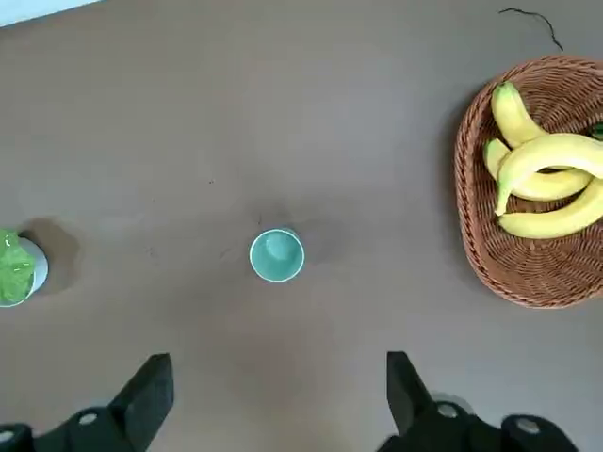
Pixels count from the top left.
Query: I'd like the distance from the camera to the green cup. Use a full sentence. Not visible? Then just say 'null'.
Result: The green cup has a depth from the camera of 59.4 cm.
